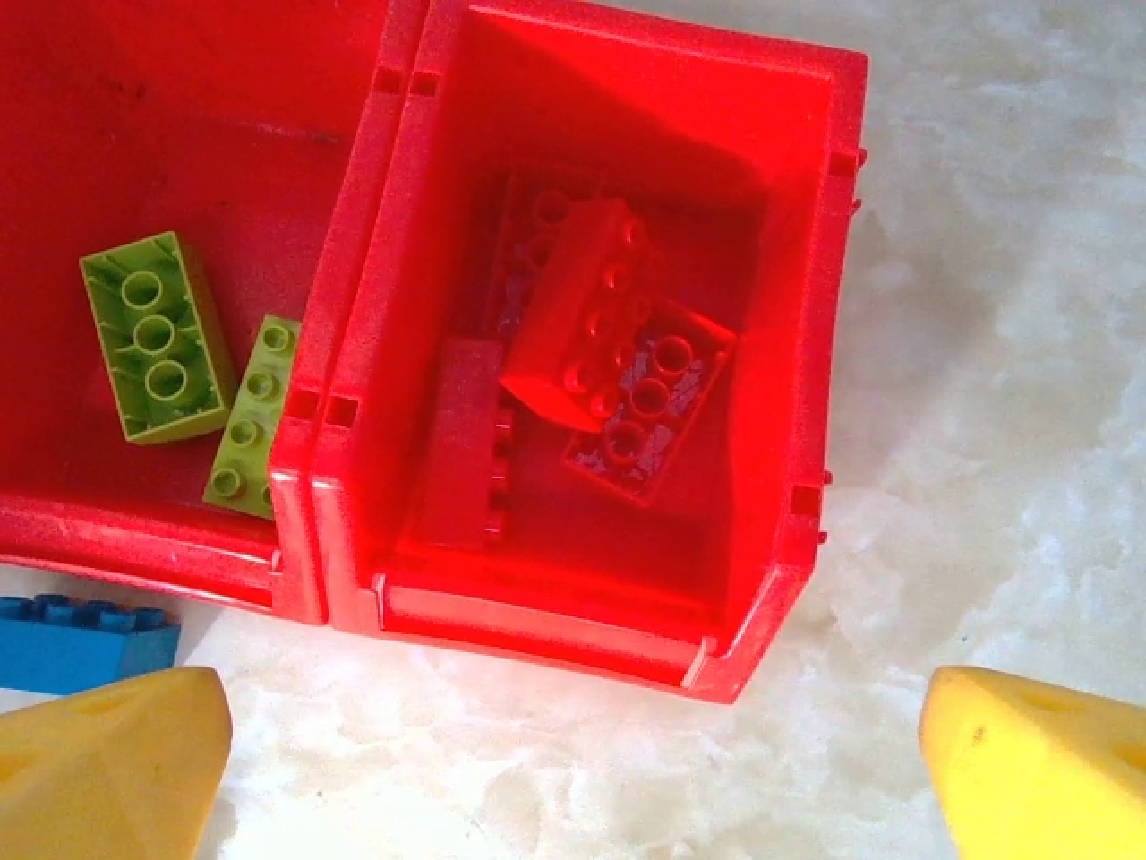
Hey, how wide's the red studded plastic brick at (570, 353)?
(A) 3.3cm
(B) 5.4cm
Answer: (A)
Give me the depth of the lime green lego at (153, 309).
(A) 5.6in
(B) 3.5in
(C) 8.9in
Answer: (C)
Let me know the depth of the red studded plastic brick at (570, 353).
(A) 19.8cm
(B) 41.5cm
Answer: (A)
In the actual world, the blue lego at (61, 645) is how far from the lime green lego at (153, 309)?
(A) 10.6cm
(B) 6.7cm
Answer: (A)
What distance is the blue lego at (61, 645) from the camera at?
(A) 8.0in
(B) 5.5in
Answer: (A)
